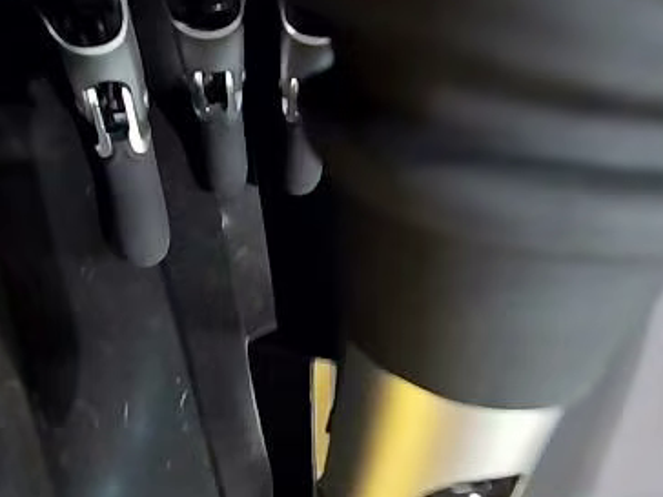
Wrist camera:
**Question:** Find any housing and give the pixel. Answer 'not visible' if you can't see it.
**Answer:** (126, 465)

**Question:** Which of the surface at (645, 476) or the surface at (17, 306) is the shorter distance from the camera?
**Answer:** The surface at (17, 306)

